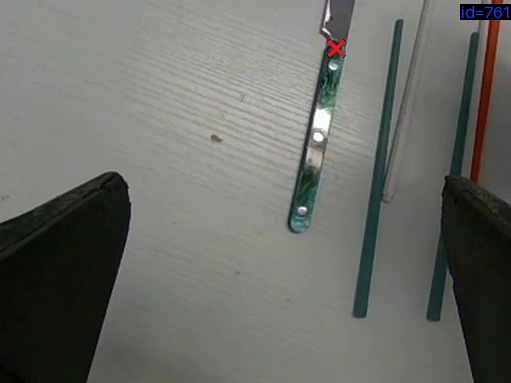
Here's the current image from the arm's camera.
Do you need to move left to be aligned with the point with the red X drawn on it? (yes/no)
no
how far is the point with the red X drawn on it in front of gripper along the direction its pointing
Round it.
18 centimetres
